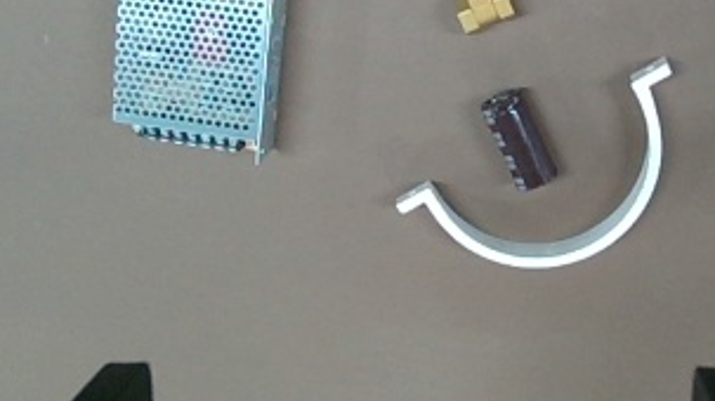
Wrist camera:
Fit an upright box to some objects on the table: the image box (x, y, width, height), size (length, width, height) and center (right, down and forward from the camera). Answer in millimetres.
white curved handle: [396, 57, 277, 212]; [195, 95, 26]; [133, -8, 594] mm

